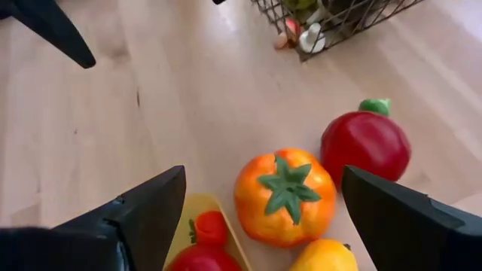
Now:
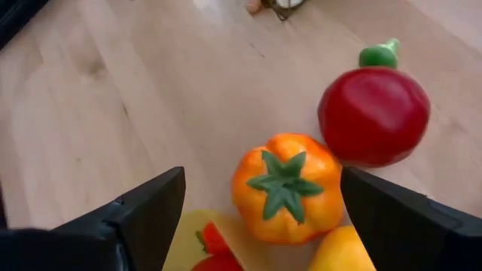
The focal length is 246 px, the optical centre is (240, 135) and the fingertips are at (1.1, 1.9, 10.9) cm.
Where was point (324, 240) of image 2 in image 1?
[308, 247]
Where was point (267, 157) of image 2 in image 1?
[279, 161]
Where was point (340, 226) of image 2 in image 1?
[325, 236]
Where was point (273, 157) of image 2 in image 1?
[283, 162]
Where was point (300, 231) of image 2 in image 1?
[294, 231]
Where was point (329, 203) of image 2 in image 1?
[322, 211]
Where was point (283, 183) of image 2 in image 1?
[287, 187]
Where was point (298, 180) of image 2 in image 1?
[301, 186]
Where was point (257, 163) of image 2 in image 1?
[268, 165]
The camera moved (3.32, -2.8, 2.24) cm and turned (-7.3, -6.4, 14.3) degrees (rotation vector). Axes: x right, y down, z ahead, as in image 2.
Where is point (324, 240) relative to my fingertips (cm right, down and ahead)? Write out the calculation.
In image 1: (308, 247)
Lens distortion: small
Corrected for the turn = (308, 247) rotated by (7.3, 6.4, -14.3) degrees = (357, 192)
Parallax in y = 192 − 240 = -48 px
Pixels from centre = 192 − 135 = 57 px
Depth = (focal length × move down − pixels from centre × move ahead) ÷ parallax = (246 × (-2.8) − 57 × 2.24) ÷ (-48) = (-688.8 − 127.68) ÷ (-48) = -816.48 ÷ (-48) = 17.0 cm
Right of the camera = (x − centre x) × depth ÷ focal length = (324 − 240) × 17.0 ÷ 246 = 5.8 cm
Down from the camera = (y − centre y) × depth ÷ focal length = (240 − 135) × 17.0 ÷ 246 = 7.3 cm
Offset = (right, down, depth) − fingertips = (5.8, 7.3, 17.0) − (1.1, 1.9, 10.9) = (4.7, 5.4, 6.1) cm
Would closing now pinch that exact spot? no
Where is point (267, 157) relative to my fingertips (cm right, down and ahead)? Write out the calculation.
In image 1: (279, 161)
Lens distortion: small
Corrected for the turn = (279, 161) rotated by (7.3, 6.4, -14.3) degrees = (309, 116)
Parallax in x = 309 − 267 = 42 px
Pixels from centre = 309 − 240 = 69 px
Depth = (focal length × move right − pixels from centre × move ahead) ÷ parallax = (246 × 3.32 − 69 × 2.24) ÷ 42 = (816.72 − 154.56) ÷ 42 = 662.16 ÷ 42 = 15.8 cm
Right of the camera = (x − centre x) × depth ÷ focal length = (267 − 240) × 15.8 ÷ 246 = 1.7 cm
Down from the camera = (y − centre y) × depth ÷ focal length = (157 − 135) × 15.8 ÷ 246 = 1.4 cm
Offset = (right, down, depth) − fingertips = (1.7, 1.4, 15.8) − (1.1, 1.9, 10.9) = (0.6, -0.5, 4.9) cm
Would closing now pinch that exact spot? no
